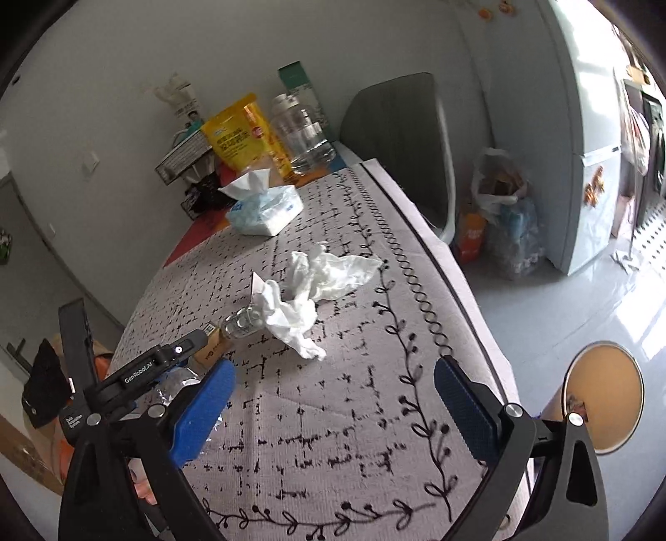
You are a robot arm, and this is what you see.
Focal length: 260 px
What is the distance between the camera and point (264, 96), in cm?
76.1 cm
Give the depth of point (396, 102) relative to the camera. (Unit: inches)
26.6 in
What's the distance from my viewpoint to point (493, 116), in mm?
790 mm
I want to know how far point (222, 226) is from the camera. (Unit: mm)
631 mm
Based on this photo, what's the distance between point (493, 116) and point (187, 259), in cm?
131.4 cm
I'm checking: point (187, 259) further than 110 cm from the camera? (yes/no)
No
